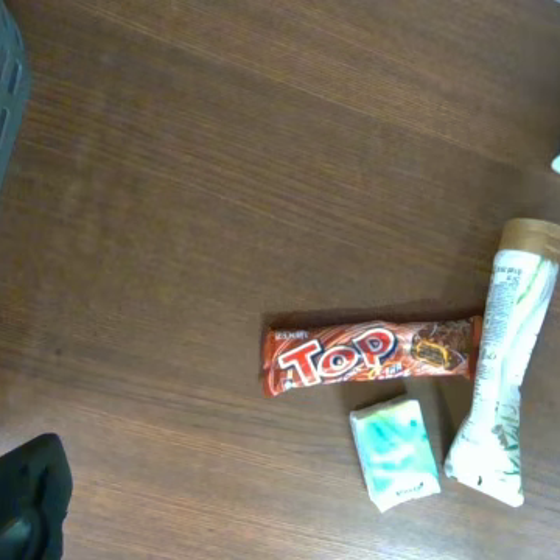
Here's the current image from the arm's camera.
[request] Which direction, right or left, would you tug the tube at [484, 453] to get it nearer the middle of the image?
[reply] Left.
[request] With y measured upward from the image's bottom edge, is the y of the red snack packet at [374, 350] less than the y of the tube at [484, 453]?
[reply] No.
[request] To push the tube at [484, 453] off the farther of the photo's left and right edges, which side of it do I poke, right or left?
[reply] Right.
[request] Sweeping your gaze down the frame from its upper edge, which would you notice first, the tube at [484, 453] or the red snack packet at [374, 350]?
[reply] The red snack packet.
